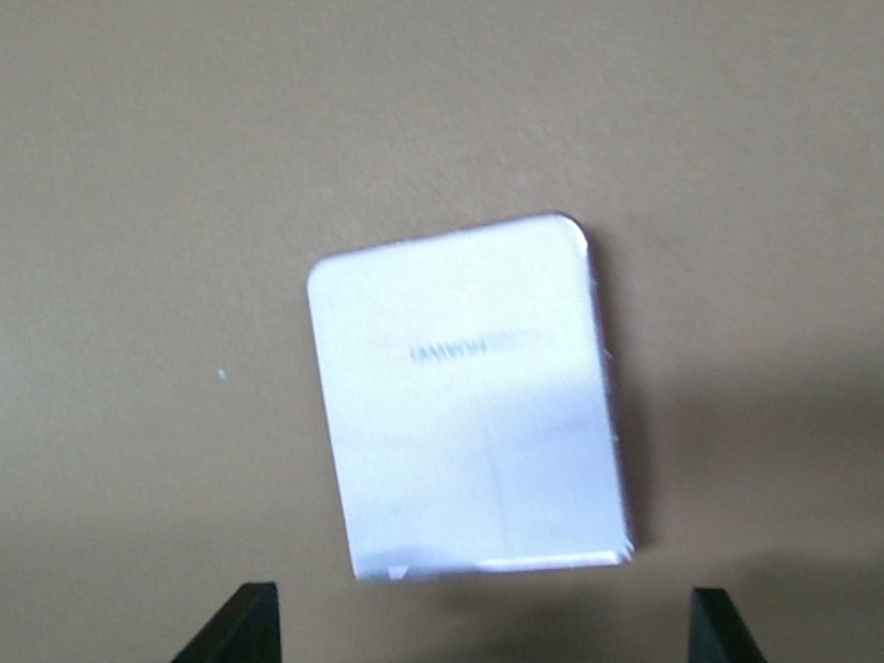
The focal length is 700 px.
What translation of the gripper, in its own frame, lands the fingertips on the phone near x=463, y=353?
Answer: 0.7 cm left / 5.8 cm up / 1.7 cm forward.
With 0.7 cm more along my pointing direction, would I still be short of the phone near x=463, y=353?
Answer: Yes.
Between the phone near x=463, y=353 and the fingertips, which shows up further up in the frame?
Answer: The phone near x=463, y=353.
